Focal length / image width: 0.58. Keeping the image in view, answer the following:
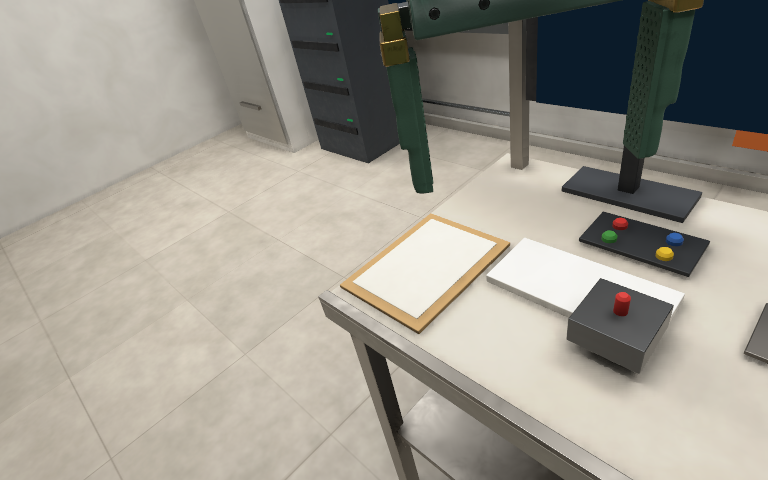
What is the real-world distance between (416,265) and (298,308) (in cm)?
135.5

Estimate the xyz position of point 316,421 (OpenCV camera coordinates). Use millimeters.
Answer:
(-250, 671, 1684)

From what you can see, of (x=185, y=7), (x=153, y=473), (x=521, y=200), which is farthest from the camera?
(x=185, y=7)

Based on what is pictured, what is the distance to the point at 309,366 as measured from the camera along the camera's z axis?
1895 mm

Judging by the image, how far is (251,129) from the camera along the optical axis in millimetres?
3907

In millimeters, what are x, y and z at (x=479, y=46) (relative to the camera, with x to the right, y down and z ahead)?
(656, -1330, 3127)

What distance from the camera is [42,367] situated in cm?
218.3

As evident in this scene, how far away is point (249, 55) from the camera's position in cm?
326.9

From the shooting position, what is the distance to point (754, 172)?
2386mm

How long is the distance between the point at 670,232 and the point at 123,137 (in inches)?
157.99

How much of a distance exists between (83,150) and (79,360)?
6.876 feet

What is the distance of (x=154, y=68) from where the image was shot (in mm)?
3739

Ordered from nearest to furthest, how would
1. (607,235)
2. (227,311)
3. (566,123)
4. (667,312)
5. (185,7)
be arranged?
(667,312) → (607,235) → (227,311) → (566,123) → (185,7)

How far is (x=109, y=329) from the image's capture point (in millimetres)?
2318

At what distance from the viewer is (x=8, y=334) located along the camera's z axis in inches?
95.91

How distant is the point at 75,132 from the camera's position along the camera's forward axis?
3.495 meters

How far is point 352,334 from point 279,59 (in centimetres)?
289.9

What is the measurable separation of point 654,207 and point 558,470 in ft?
1.985

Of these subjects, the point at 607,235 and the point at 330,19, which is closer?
the point at 607,235

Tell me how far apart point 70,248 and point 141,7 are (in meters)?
1.938

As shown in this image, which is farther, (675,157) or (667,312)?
(675,157)

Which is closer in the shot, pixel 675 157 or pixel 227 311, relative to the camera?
pixel 227 311

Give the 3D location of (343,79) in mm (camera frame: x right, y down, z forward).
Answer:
(-262, -1039, 2946)
